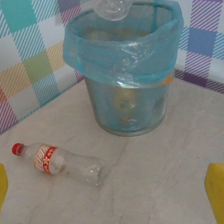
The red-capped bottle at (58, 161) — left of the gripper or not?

yes

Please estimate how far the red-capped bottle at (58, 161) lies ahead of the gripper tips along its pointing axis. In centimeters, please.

approximately 31.1 cm

